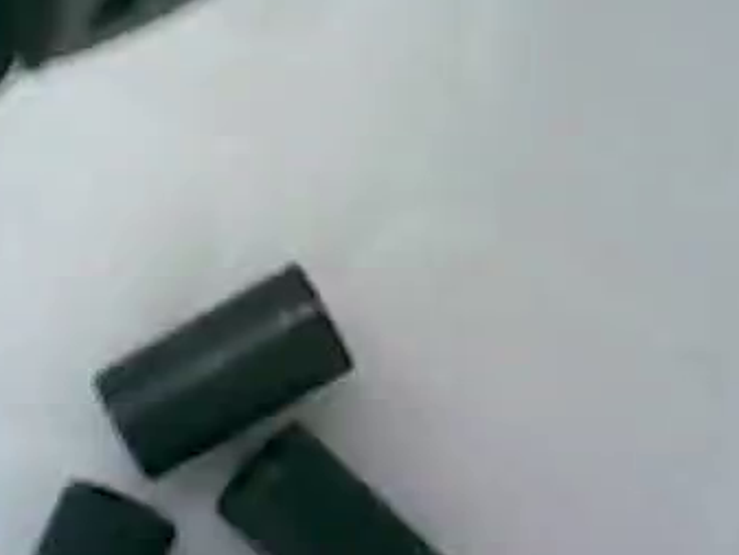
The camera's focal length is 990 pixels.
Q: does the point at (x=99, y=468) sit further than 200 mm away from the lens
A: Yes.
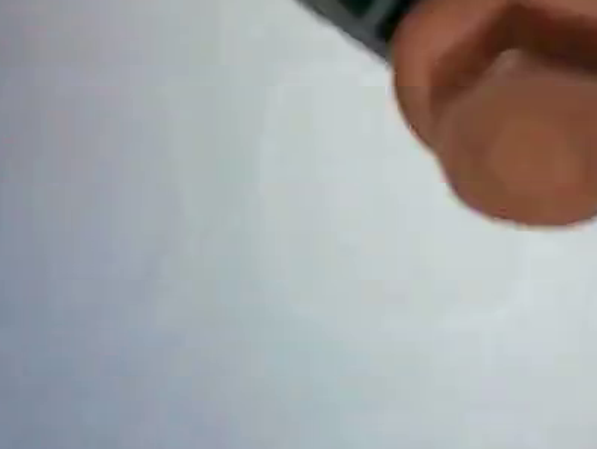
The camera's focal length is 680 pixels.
Q: does the point at (x=440, y=324) sit further than 200 mm away from the lens
A: Yes.
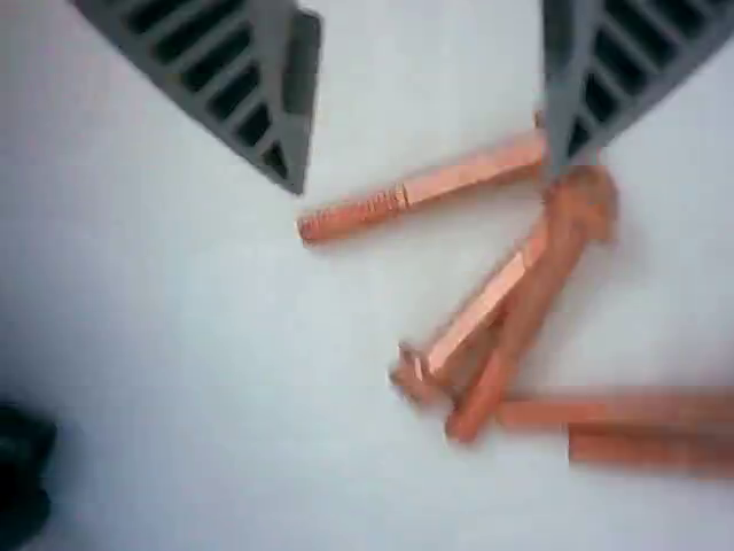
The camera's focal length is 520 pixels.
Q: does the point at (x=279, y=488) sit further than 500 mm away from the lens
A: No.
